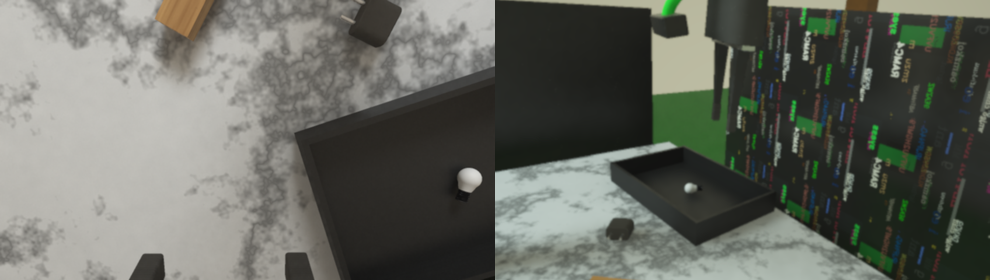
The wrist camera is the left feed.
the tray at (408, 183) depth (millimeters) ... 349
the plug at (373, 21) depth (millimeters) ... 297
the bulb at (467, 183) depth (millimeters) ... 330
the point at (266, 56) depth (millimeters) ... 327
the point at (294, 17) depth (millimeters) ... 321
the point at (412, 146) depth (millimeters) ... 341
